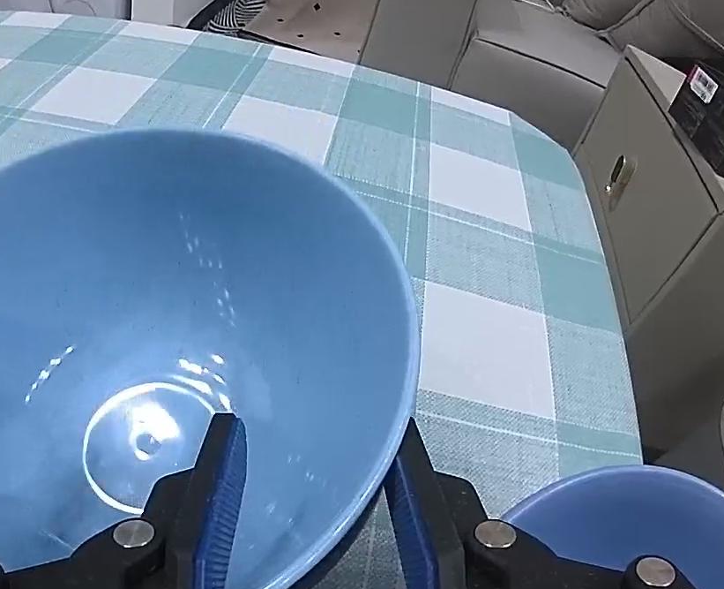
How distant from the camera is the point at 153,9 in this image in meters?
1.200

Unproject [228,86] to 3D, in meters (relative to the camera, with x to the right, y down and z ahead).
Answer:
(-0.105, -0.167, 0.403)

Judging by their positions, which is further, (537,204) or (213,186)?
(537,204)

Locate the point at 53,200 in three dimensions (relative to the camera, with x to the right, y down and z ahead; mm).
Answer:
(-112, -35, 173)

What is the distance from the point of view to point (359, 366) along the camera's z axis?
14.8 centimetres

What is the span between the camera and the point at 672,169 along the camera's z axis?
52.3 cm

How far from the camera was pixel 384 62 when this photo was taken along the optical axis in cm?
99.8

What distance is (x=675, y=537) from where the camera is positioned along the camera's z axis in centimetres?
15.4

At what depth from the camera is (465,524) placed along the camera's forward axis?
84 millimetres

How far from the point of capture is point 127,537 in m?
0.072

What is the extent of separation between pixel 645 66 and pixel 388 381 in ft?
2.371

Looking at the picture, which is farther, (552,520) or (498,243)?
(498,243)

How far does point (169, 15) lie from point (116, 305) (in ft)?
4.327

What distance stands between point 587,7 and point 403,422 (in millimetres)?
1463

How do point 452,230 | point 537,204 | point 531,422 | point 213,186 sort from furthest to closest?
point 537,204
point 452,230
point 531,422
point 213,186

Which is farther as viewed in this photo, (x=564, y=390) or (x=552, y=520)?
(x=564, y=390)

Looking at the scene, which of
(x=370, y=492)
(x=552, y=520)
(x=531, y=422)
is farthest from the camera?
(x=531, y=422)

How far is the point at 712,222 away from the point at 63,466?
532 mm

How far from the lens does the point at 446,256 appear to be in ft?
1.064

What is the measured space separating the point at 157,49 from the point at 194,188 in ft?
1.063

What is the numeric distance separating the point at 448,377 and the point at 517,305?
75mm

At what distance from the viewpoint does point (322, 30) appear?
5.331 ft

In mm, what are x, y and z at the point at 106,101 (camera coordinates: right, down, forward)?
(-190, -146, 356)
